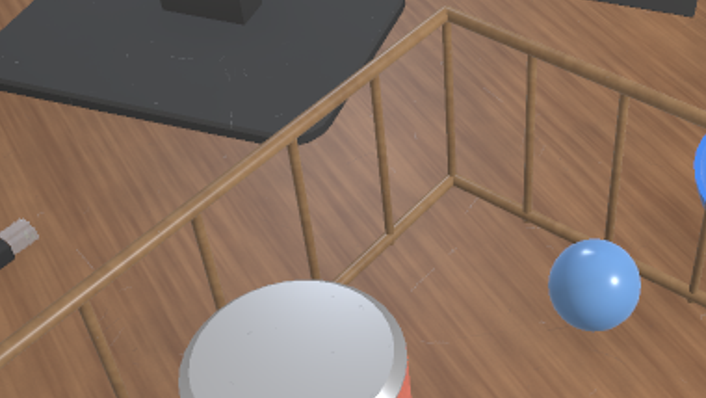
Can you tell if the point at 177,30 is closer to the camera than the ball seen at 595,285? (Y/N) N
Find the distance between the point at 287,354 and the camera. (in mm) 354 mm
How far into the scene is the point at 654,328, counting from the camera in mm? 482 mm
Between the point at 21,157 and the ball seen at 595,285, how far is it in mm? 328 mm
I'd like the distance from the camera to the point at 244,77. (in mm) 632 mm
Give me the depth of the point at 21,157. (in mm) 612 mm
